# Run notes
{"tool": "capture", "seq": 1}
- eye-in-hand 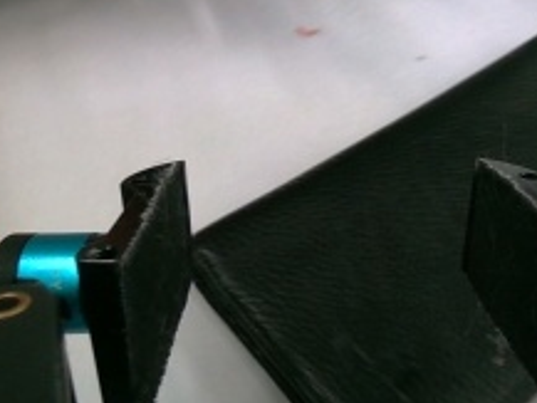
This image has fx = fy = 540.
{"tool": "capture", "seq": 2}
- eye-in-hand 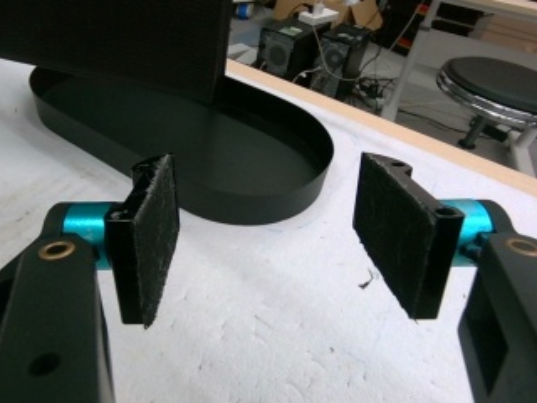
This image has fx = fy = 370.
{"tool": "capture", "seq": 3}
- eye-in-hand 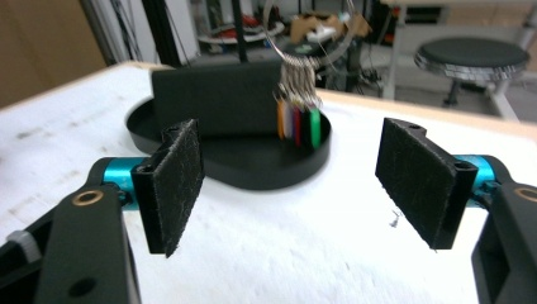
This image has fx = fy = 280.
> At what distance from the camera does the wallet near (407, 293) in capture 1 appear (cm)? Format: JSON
{"value_cm": 14.4}
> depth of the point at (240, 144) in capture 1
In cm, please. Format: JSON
{"value_cm": 21.0}
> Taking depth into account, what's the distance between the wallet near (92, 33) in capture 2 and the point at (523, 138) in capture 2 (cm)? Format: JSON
{"value_cm": 184.6}
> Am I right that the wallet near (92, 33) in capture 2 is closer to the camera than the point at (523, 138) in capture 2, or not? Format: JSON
{"value": true}
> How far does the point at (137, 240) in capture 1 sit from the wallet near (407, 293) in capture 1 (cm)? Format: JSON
{"value_cm": 8.6}
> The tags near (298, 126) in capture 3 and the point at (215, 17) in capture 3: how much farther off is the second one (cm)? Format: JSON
{"value_cm": 257.5}
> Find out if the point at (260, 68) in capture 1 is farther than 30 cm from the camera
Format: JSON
{"value": false}
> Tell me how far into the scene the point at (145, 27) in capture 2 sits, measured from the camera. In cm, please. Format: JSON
{"value_cm": 21.2}
